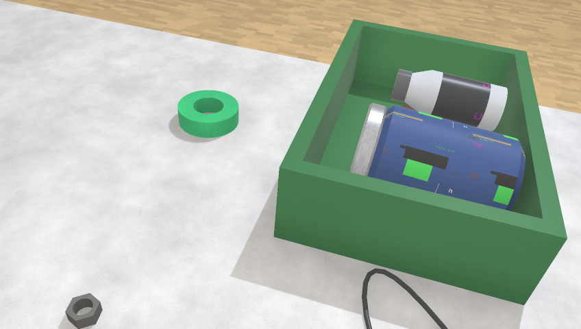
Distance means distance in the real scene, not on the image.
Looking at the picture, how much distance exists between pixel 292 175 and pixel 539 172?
192 millimetres

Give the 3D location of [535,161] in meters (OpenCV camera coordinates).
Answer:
(0.195, -0.002, 0.384)

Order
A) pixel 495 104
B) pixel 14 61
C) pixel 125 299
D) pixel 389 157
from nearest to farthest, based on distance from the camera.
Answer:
pixel 125 299
pixel 389 157
pixel 495 104
pixel 14 61

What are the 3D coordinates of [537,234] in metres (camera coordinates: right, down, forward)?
(0.166, 0.047, 0.324)

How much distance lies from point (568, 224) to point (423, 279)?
6.50 inches

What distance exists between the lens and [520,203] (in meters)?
0.390

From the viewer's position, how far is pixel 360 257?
386 millimetres

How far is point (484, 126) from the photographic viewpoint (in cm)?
44.6

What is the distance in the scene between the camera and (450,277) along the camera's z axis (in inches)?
14.62

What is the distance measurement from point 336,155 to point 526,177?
0.175 meters

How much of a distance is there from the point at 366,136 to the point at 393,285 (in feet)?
0.387

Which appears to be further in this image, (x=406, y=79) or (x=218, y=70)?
(x=218, y=70)

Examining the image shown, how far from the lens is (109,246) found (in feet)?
1.247

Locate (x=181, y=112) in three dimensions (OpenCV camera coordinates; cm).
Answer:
(-11.3, -5.4, 49.9)

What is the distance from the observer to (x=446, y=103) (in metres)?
0.441

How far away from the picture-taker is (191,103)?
1.680 ft

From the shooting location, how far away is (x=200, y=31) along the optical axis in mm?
2622

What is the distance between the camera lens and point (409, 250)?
0.366 metres

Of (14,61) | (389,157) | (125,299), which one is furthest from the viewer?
(14,61)

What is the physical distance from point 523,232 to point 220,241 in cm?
22.5

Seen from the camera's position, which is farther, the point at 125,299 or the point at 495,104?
the point at 495,104

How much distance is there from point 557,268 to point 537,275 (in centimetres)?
6.9
